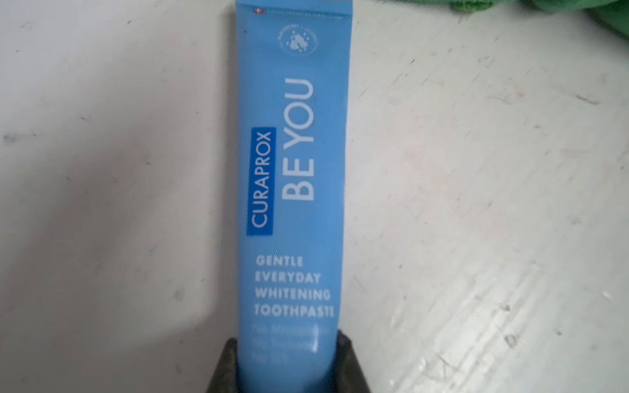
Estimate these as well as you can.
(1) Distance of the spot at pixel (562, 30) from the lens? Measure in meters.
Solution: 0.125 m
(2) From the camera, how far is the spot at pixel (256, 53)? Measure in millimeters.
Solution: 99 mm
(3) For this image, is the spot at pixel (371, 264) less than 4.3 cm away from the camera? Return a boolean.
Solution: false
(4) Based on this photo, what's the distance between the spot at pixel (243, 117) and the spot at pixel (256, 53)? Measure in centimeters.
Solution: 2.2 cm
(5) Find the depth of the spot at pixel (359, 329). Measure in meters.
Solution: 0.102 m
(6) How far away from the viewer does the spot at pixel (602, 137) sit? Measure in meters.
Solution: 0.118 m
